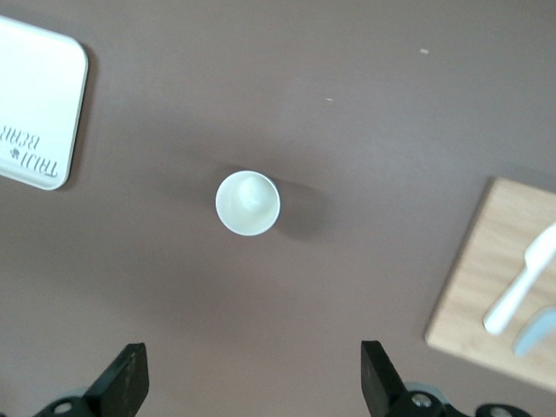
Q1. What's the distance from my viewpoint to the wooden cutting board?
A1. 46.2 centimetres

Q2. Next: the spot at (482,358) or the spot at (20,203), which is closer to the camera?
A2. the spot at (482,358)

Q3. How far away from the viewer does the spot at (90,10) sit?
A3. 50.3 centimetres

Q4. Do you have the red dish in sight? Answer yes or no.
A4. no

